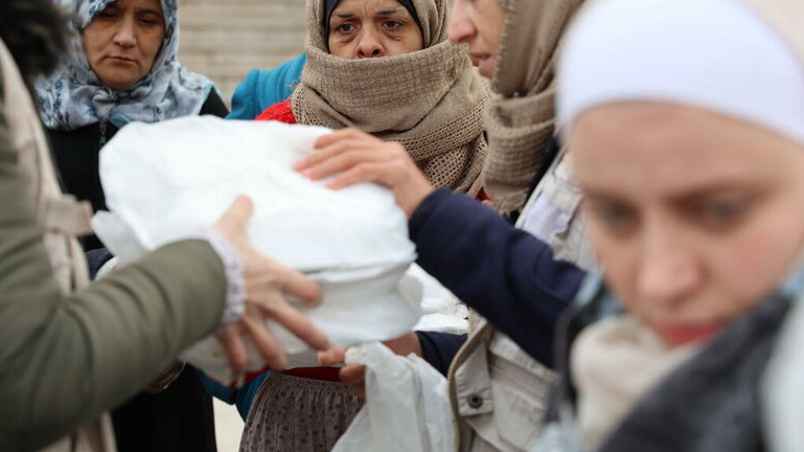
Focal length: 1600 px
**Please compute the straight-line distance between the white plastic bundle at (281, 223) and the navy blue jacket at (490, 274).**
Straight line: 22cm.

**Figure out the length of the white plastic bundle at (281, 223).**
I'd say 40cm.

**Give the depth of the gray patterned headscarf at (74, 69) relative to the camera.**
Roughly 263cm.

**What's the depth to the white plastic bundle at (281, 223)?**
About 164cm.

